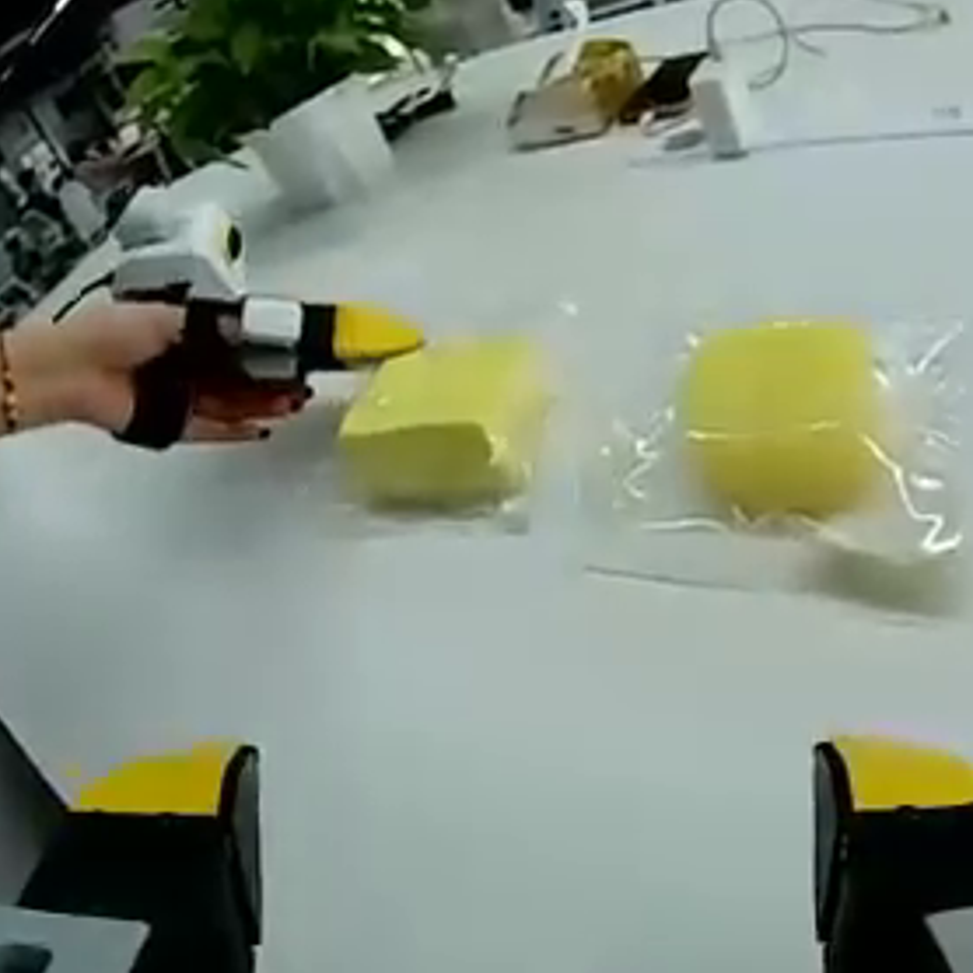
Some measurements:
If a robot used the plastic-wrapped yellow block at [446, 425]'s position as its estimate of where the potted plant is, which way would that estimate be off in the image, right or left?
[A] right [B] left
[A] right
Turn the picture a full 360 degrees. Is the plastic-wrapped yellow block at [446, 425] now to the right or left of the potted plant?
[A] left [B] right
[B] right
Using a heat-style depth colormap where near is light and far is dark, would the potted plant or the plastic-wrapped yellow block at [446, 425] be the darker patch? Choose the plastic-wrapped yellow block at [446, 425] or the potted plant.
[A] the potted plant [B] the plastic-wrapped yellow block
[A] the potted plant
